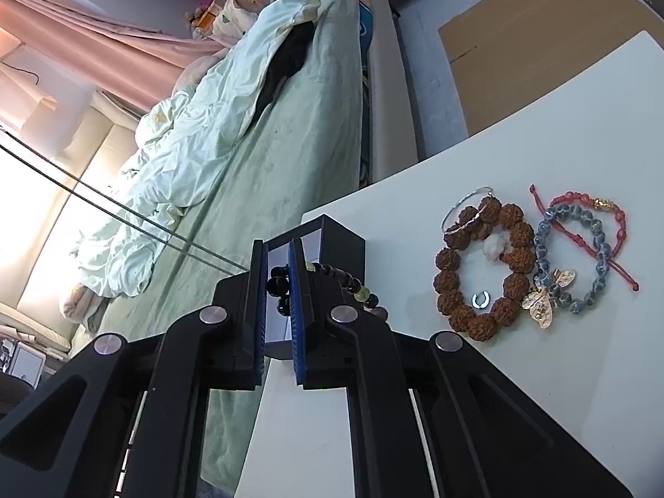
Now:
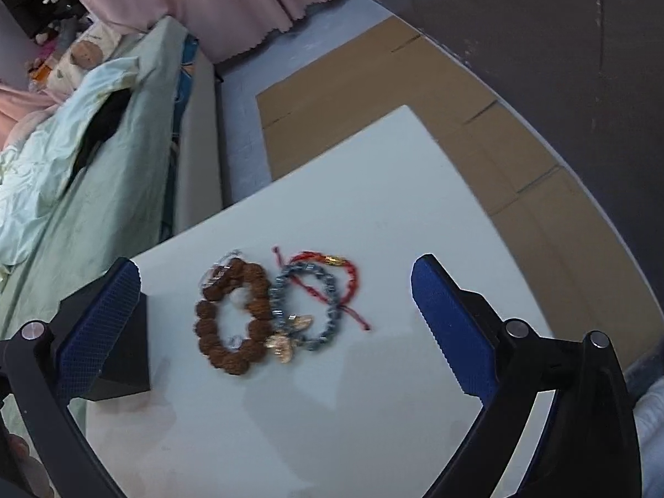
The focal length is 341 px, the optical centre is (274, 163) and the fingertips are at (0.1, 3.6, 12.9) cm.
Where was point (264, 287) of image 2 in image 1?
[527, 233]
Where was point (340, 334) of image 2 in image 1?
[605, 295]
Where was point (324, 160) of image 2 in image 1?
[564, 89]
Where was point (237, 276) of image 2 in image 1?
[491, 219]
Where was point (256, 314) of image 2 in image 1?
[515, 266]
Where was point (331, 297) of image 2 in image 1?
[601, 248]
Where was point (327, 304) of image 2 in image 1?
[596, 258]
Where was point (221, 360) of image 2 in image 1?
[467, 323]
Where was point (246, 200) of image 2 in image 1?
[478, 134]
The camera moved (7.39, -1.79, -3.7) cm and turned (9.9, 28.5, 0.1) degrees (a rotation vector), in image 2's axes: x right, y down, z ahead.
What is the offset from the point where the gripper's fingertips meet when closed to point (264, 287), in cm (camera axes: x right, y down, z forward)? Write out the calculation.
Same point in image 1: (527, 233)
Lens distortion: too large to triangulate
Depth ≈ 26.1 cm
Right of the camera ≈ -0.7 cm
Down from the camera ≈ 10.0 cm
From the fingertips = (right, down, depth) − fingertips = (-0.7, 10.0, 26.1) − (0.1, 3.6, 12.9) = (-0.8, 6.4, 13.2) cm
If I closed now, would that point be between the fingertips? no
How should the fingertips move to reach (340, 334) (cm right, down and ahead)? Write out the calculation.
Same point in image 1: (605, 295)
Lens distortion: too large to triangulate
Depth ≈ 21.6 cm
Right of the camera ≈ 4.7 cm
Down from the camera ≈ 12.1 cm
From the fingertips = (right, down, depth) − fingertips = (4.7, 12.1, 21.6) − (0.1, 3.6, 12.9) = (4.6, 8.5, 8.7) cm
If I closed now, would that point be between the fingertips? no
